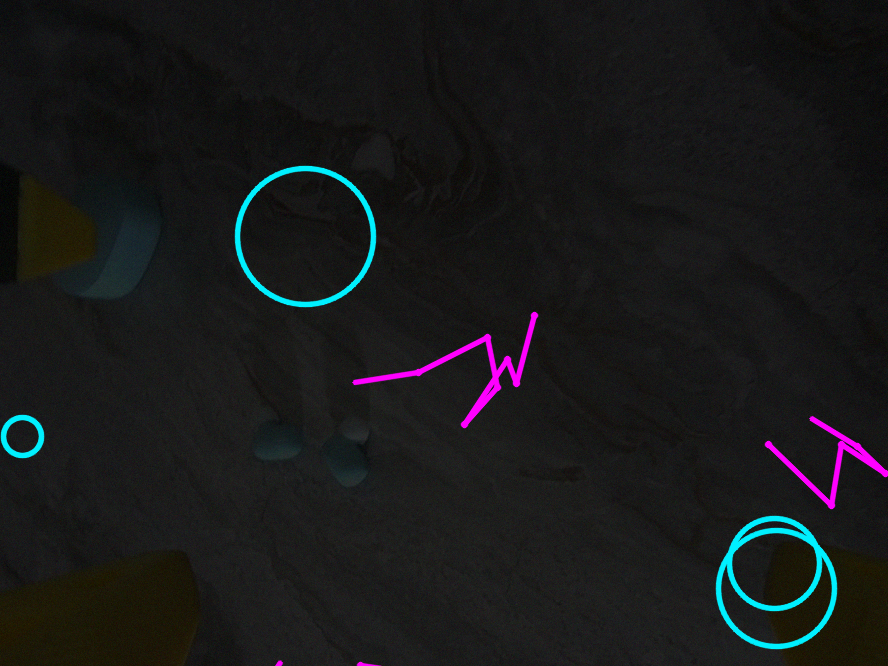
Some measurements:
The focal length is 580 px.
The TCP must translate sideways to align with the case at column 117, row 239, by 16.3 centimetres to the left.
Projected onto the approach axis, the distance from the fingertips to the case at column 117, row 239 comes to 18.9 centimetres.
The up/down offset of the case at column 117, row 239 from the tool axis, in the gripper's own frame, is 0.9 centimetres up.
